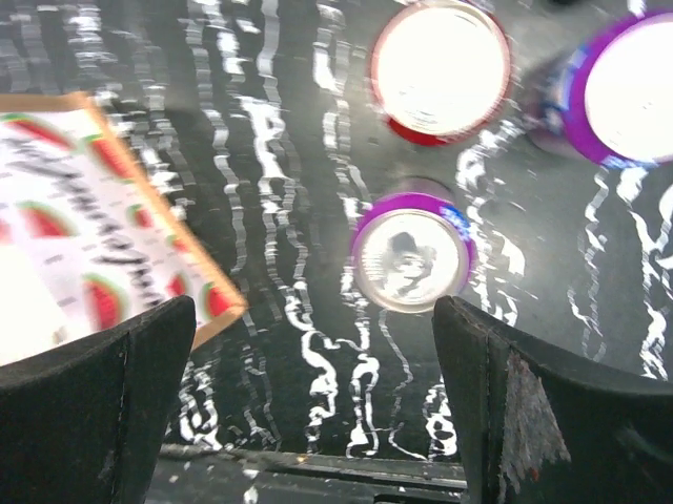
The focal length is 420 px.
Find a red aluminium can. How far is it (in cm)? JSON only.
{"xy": [440, 68], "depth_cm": 17.8}
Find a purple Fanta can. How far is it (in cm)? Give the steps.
Position in the image: (412, 249)
Endpoints: (357, 280), (464, 216)
Span in the image = sqrt((464 - 357)^2 + (280 - 216)^2) = 125 px
Physical span ≈ 6.3 cm
Depth = focal length * physical span / span in the image = 420 * 6.3 / 125 = 21.2 cm
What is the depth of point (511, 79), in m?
0.274
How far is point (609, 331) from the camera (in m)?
0.310
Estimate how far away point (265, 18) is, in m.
0.292
